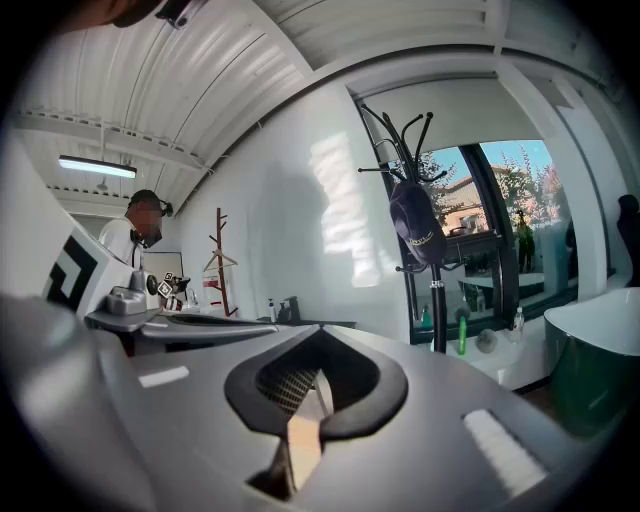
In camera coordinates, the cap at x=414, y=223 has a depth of 15.3 inches.
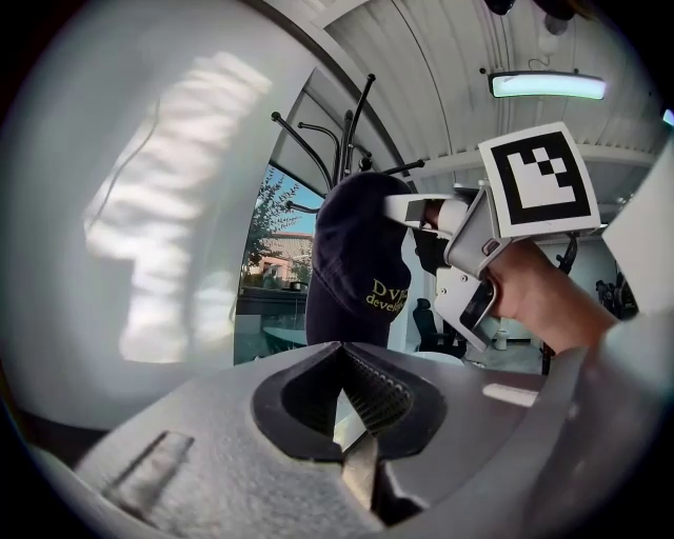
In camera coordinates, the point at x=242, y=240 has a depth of 15.5 inches.
